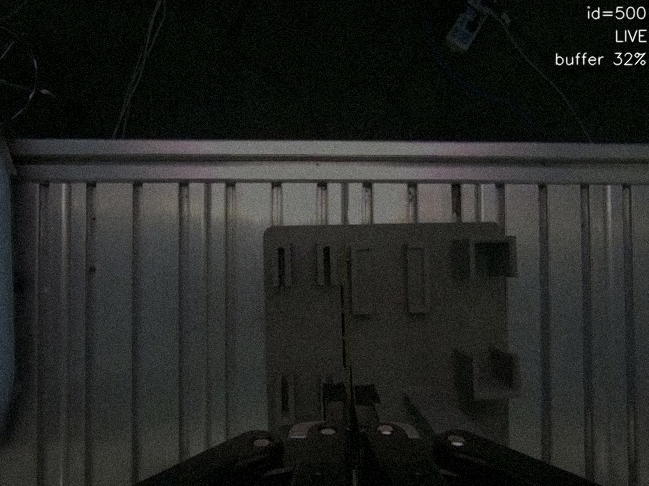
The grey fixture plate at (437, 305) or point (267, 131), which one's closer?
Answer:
The grey fixture plate at (437, 305).
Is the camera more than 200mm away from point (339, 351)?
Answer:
Yes.
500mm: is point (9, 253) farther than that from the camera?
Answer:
No.
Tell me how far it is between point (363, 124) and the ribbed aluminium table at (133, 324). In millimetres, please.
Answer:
Roughly 1002mm.
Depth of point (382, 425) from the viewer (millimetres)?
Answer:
Roughly 118mm.
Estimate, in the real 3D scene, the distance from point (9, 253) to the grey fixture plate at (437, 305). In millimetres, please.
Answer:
Roughly 346mm.
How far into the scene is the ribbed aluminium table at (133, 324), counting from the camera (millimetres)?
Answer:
Roughly 343mm.
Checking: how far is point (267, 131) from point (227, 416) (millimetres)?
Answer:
Roughly 981mm.
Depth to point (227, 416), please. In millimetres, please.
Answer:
Roughly 344mm.
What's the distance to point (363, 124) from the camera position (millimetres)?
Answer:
Roughly 1200mm.
